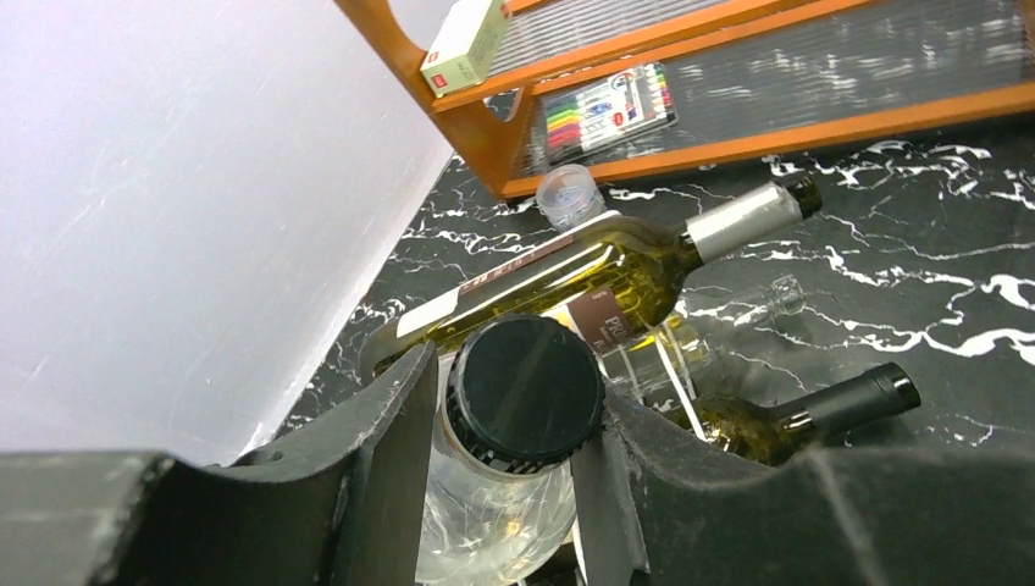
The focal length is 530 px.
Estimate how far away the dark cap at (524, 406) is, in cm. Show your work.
Real span ≈ 2.9 cm
Edges: (524, 315), (524, 473)
Span in pixels = 473 - 315 = 158 px
Depth = focal length * real span / span in pixels = 530 * 2.9 / 158 = 9.7 cm
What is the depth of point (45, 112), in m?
0.456
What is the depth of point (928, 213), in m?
0.391
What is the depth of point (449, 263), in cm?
63.6
